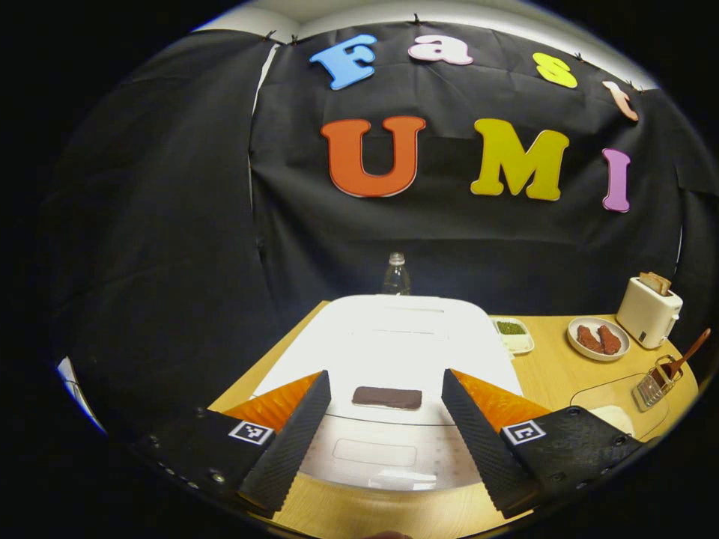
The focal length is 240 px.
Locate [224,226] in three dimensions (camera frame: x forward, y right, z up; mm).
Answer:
(668, -438, 154)

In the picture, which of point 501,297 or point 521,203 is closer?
point 521,203

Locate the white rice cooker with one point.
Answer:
(397, 336)

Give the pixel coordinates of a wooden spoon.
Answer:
[690, 354]

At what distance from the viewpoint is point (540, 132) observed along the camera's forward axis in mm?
450

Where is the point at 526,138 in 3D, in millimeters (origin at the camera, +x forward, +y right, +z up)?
(481, 475, 456)

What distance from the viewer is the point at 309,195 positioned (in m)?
0.731

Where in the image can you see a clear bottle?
(397,275)

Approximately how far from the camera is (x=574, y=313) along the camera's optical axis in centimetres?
61.5

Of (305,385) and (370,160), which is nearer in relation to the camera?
(305,385)

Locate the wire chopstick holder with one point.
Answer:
[652, 384]

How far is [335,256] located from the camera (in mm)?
794

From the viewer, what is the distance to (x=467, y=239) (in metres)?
0.670

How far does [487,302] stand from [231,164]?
1.017 metres

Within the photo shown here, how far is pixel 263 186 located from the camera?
2.439 feet

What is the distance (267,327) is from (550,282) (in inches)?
41.77

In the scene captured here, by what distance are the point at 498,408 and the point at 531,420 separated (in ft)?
0.087

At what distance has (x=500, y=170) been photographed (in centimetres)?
55.8

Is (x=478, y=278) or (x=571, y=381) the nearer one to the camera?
(x=571, y=381)

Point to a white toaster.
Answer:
(649, 310)

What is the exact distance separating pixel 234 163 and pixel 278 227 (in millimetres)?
312

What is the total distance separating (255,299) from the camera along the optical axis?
2.667ft
